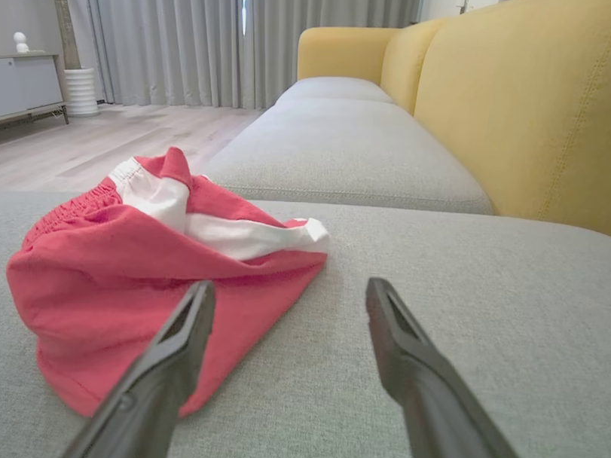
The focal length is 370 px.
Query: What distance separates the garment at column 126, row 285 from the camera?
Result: 7.9 inches.
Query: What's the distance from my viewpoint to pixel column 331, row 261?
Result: 12.8 inches.
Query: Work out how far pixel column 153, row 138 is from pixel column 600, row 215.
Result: 95.0 inches.
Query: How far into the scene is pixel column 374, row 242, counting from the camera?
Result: 14.5 inches.
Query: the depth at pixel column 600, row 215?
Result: 22.7 inches.
